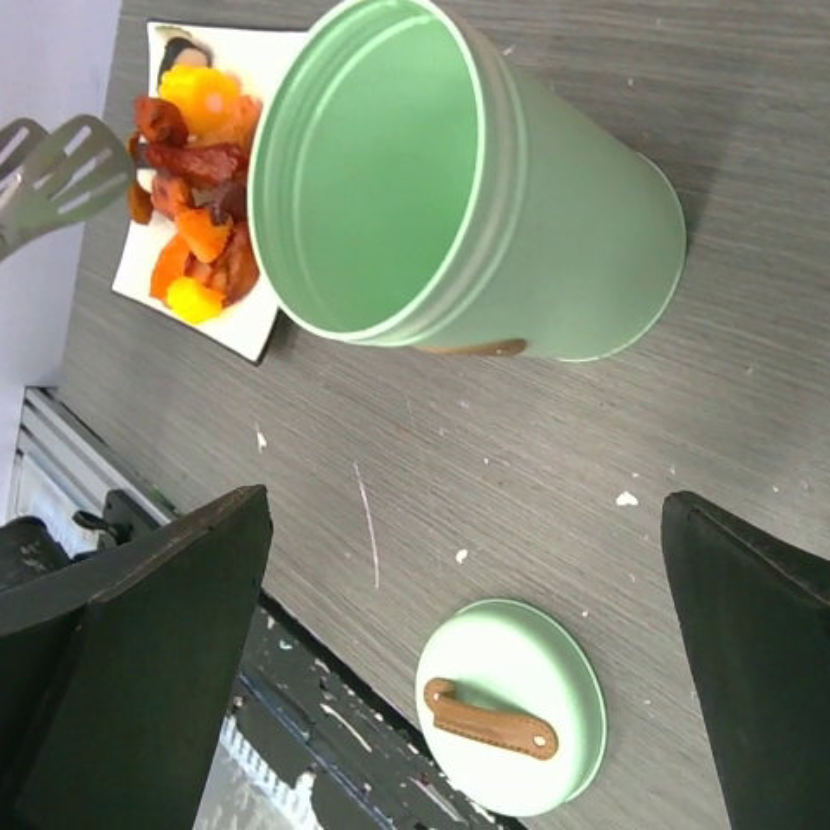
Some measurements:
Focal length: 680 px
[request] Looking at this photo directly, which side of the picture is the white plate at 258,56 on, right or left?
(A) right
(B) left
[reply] B
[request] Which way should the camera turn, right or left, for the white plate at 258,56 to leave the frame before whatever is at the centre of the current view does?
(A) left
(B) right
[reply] B
